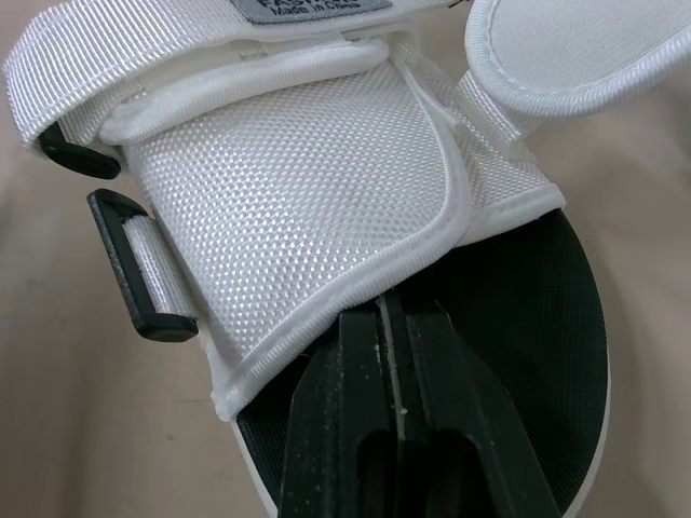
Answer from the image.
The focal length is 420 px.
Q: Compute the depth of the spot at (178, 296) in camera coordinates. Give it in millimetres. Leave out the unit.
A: 82
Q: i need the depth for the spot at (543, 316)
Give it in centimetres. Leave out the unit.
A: 10.5
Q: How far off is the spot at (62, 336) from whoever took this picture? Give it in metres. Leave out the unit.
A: 0.156
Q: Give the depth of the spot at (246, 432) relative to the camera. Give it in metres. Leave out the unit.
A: 0.084
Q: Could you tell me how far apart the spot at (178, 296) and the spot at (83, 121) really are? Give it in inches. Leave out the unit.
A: 1.8
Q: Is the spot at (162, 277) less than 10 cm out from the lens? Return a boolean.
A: True
